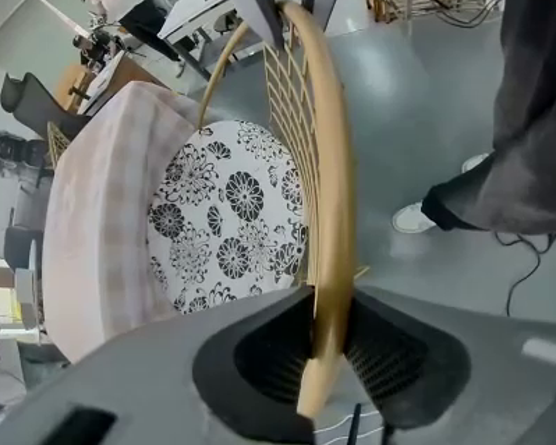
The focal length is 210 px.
| depth order the surface at (250, 17) vs the surface at (227, 69) - farther | the surface at (227, 69) |
| the surface at (428, 261) depth estimate | 62 cm |
| the surface at (406, 194)–the surface at (227, 69) distance | 147 cm |
| measured distance the surface at (310, 39) to the surface at (428, 261) | 78 cm |
| deeper object, the surface at (218, 281) vs the surface at (406, 194) | the surface at (406, 194) |
| the surface at (310, 39) z distance from camera | 9 cm |
